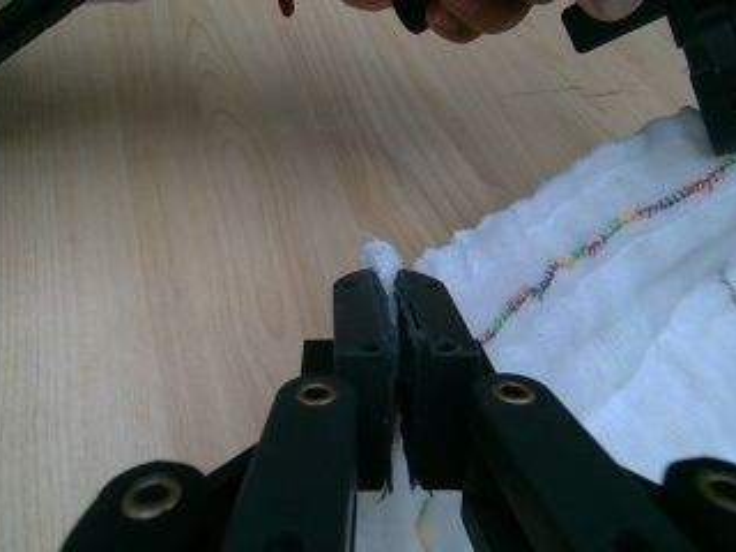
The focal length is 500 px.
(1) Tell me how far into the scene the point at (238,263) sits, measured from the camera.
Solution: 19.7 cm
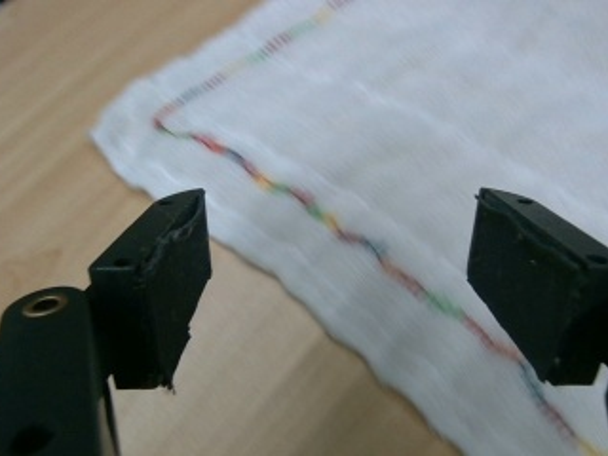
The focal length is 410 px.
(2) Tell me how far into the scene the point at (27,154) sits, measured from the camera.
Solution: 20.5 cm
